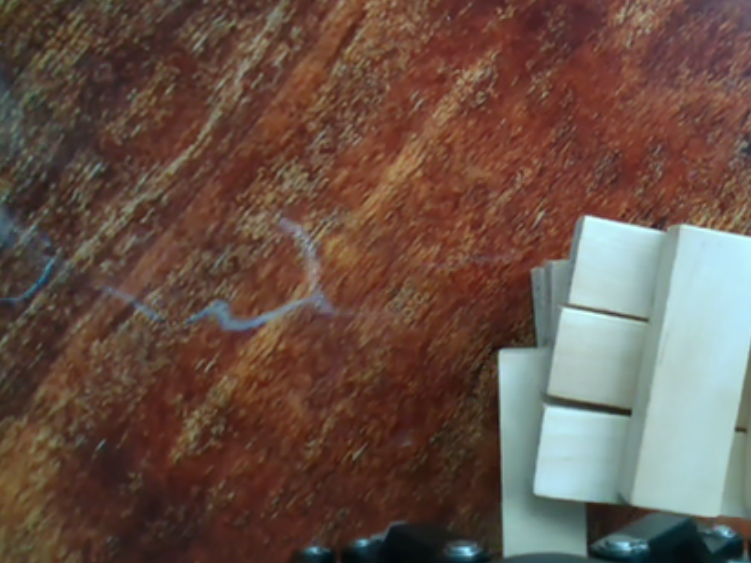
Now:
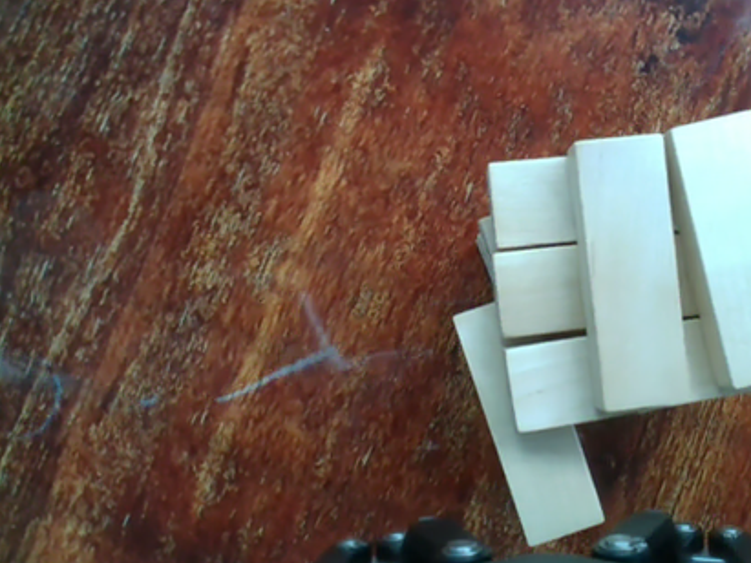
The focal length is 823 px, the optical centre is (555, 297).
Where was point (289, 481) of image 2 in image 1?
[275, 454]
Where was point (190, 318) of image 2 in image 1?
[227, 263]
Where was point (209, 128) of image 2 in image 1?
[302, 80]
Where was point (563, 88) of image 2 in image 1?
[661, 145]
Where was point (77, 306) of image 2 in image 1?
[117, 217]
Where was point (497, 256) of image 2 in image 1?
[566, 311]
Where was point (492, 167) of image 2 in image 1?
[587, 220]
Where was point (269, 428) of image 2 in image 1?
[271, 395]
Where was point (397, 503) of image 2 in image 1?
[374, 507]
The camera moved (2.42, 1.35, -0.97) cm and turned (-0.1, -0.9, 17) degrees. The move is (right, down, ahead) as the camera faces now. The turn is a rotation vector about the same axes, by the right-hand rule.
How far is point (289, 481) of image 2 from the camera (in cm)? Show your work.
In image 1: (275, 454)
Lens distortion: small
Without the rotation = (275, 454) rotated by (0.1, 0.9, -17) degrees = (347, 525)
Disparity in x = 347 - 289 = 58 px
Pixels from centre = 347 - 555 = -208 px
Depth = (focal length * move right - pixels from centre * move ahead) / disparity = (823 * 2.42 - (-208) * (-0.97)) / 58 = (1991.66 - 201.76) / 58 = 1789.9 / 58 = 30.9 cm
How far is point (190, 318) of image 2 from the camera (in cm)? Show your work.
In image 1: (227, 263)
Lens distortion: small
Without the rotation = (227, 263) rotated by (0.1, 0.9, -17) degrees = (246, 357)
Disparity in x = 246 - 190 = 56 px
Pixels from centre = 246 - 555 = -309 px
Depth = (focal length * move right - pixels from centre * move ahead) / disparity = (823 * 2.42 - (-309) * (-0.97)) / 56 = (1991.66 - 299.73) / 56 = 1691.93 / 56 = 30.2 cm
